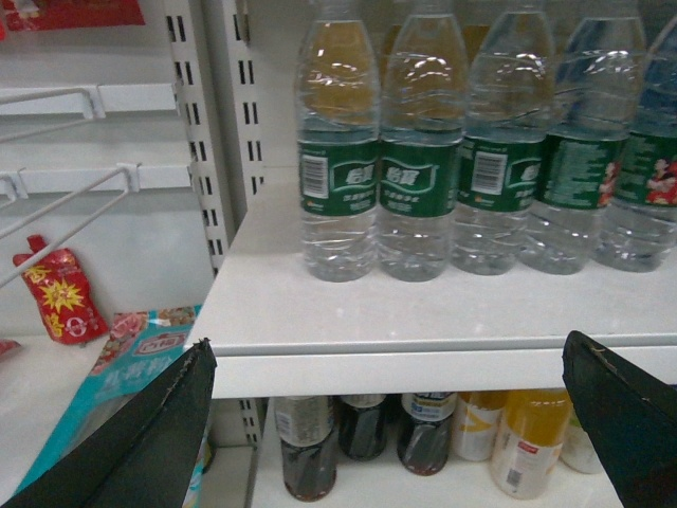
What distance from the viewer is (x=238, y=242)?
43.2 cm

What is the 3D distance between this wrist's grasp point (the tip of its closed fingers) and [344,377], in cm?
20.3

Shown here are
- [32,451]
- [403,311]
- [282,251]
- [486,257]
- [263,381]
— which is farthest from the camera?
[32,451]

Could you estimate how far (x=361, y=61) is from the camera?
0.954 ft

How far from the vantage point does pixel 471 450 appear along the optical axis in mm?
523

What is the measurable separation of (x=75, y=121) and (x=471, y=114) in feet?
1.526

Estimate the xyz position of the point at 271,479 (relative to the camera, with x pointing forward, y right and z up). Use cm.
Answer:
(52.1, -9.4, -26.2)

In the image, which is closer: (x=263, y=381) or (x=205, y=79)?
(x=263, y=381)

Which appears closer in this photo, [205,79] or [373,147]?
[373,147]

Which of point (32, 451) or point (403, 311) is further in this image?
point (32, 451)

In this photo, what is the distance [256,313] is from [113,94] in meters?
0.357

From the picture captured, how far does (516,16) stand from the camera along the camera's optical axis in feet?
0.950

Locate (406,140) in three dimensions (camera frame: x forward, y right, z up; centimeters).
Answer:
(30.3, 4.2, 9.1)

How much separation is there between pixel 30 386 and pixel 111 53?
1.506 feet

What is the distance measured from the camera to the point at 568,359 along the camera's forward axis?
100 mm

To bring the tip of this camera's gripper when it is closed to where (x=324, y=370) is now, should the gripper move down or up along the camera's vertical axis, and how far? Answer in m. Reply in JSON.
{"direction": "down", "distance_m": 0.049}

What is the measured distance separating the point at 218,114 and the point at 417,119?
375 millimetres

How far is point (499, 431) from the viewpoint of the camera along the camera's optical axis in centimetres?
48.6

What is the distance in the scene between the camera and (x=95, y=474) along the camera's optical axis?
0.204 feet

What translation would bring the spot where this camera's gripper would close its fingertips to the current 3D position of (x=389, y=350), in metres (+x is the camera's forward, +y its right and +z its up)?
(0.196, 0.020, -0.035)

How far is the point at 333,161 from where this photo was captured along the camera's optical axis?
308mm

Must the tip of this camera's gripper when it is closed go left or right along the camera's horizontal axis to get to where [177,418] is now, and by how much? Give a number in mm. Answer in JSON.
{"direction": "left", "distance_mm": 41}

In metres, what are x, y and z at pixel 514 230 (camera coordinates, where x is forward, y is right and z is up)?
(0.347, 0.137, 0.031)

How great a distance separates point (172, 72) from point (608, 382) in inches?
22.46

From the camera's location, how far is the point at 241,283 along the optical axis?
366 millimetres

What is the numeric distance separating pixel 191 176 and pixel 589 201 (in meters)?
0.461

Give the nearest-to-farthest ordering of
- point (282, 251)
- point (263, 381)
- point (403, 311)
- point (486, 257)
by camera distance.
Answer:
point (263, 381) < point (403, 311) < point (486, 257) < point (282, 251)
